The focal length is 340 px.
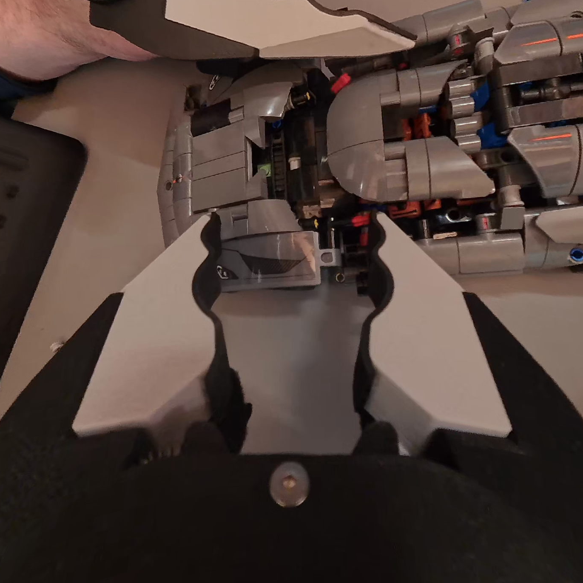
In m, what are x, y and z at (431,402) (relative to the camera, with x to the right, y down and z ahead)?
(0.026, 0.020, 0.068)

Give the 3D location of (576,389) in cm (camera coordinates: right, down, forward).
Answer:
(13.9, 4.6, 17.4)

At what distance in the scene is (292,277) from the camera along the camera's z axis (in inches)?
6.03

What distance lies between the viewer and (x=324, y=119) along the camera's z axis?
6.12 inches

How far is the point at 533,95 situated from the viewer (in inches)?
4.67

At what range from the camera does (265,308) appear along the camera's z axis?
0.207 metres

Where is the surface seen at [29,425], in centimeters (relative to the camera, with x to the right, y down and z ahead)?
(-4.6, 2.3, 6.4)

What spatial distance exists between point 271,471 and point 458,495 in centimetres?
2.7

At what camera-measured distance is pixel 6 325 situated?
235 mm

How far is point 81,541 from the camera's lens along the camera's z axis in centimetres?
4.9

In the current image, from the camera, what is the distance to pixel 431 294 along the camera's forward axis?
0.295 feet

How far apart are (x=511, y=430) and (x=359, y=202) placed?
113mm

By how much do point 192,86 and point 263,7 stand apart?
72 millimetres

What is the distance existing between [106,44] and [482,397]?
0.791ft

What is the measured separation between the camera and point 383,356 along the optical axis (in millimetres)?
76

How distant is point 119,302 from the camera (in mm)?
87

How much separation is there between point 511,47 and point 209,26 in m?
0.117

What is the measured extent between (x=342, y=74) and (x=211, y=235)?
10.6 cm
